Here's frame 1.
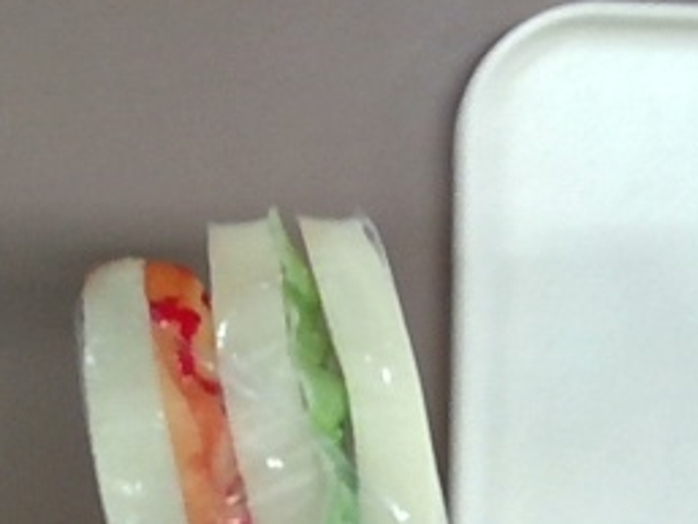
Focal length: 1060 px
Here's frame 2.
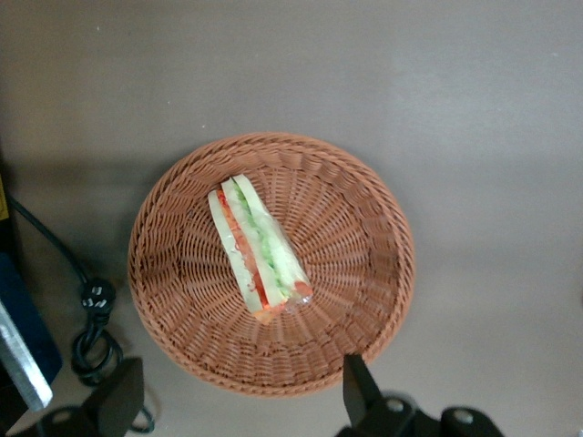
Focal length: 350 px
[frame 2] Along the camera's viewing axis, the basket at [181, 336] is 38.6 cm out.
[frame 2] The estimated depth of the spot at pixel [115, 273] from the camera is 40.6 cm.
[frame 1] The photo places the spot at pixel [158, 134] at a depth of 29.5 cm.
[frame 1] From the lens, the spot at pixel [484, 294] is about 29.3 cm away.
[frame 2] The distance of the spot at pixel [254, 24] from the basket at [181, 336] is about 33.5 cm.
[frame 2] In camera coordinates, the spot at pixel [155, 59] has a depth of 35.6 cm.
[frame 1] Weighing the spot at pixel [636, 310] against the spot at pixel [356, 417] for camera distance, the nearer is the spot at pixel [356, 417].
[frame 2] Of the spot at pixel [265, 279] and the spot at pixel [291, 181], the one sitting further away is the spot at pixel [291, 181].
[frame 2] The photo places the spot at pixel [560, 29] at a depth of 35.8 cm.
